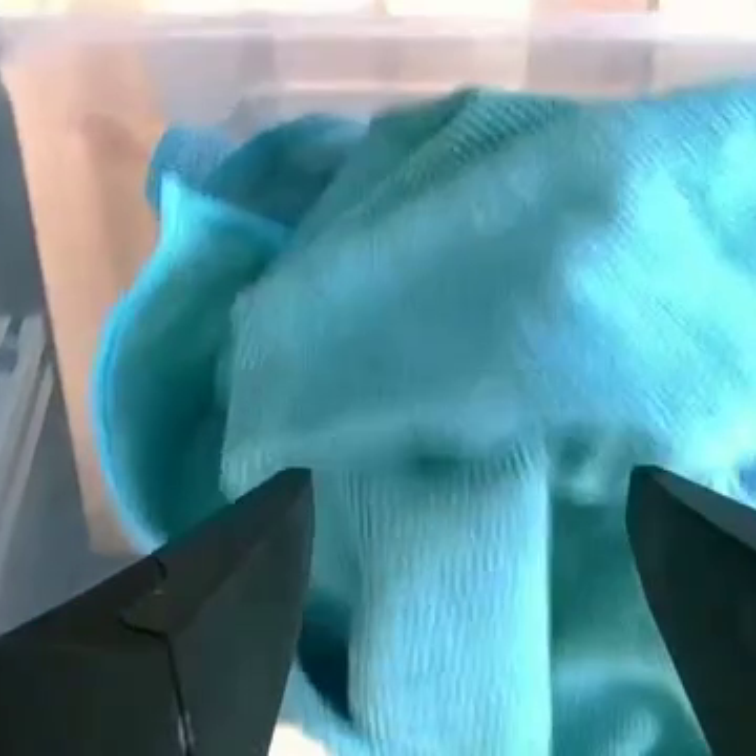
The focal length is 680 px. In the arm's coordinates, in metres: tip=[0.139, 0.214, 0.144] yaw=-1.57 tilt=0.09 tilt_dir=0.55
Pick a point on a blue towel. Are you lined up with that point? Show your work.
Blue towel: pixel (484, 301)
Going straight down, the gripper lands at: (477, 447)
Error right in the picture ≈ 0.001 m
Error up in the picture ≈ 0.025 m
Picture right, in the arm's axes = (cos(yaw), sin(yaw)) = (cos(-1.57), sin(-1.57)) = (0.001, -1.000)
Picture up, in the arm's axes = (-sin(yaw), cos(yaw)) = (1.000, 0.001)
Move = error right · picture right + error up · picture up = 0.001 · (0.001, -1.000) + 0.025 · (1.000, 0.001) = (0.025, -0.001) m
Goal = tip + move = (0.139, 0.214) + (0.025, -0.001) = (0.164, 0.213) m
Length of the move = √(0.025² + (-0.001)²) = 0.025 m
Lined up (within 0.02 m)? 0.025 ≥ 0.02, so no
